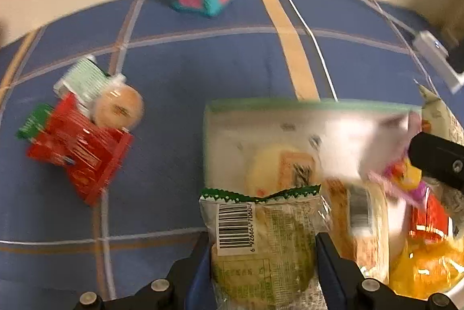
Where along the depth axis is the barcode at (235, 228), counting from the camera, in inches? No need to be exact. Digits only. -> 4
